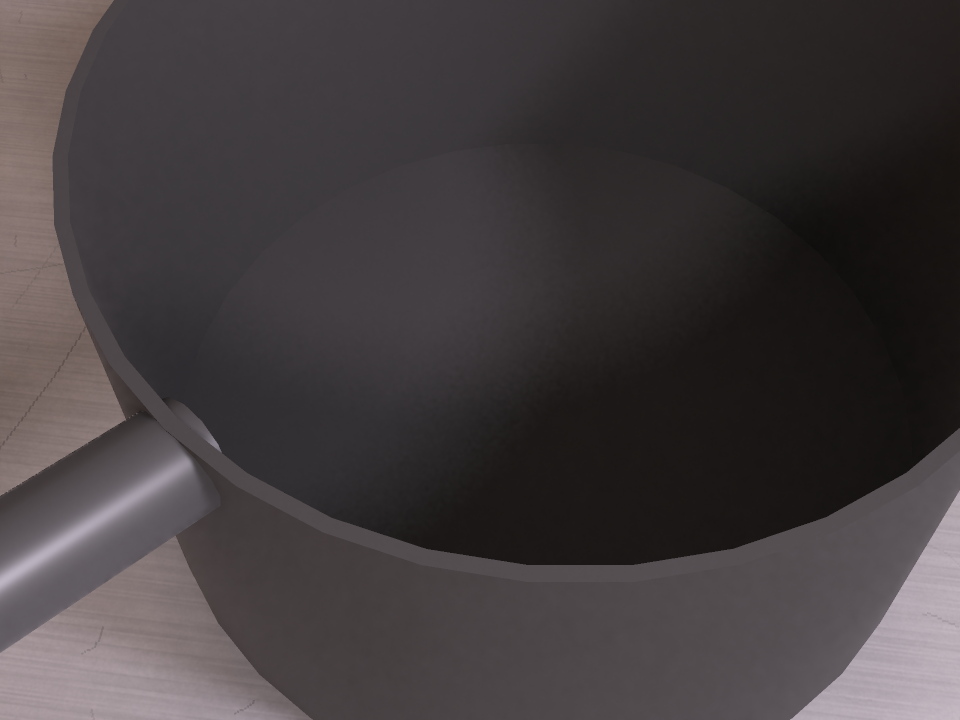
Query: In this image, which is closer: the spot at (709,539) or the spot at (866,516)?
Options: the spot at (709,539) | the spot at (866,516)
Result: the spot at (866,516)
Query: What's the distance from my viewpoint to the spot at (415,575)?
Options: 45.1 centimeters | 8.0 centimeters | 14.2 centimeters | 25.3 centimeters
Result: 25.3 centimeters
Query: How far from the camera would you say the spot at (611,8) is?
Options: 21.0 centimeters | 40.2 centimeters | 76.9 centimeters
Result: 40.2 centimeters
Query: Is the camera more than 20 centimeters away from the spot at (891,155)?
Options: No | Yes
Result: Yes
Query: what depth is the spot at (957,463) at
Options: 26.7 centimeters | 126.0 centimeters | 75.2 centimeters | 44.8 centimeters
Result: 26.7 centimeters
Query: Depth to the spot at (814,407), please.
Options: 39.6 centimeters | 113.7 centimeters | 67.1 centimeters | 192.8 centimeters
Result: 39.6 centimeters
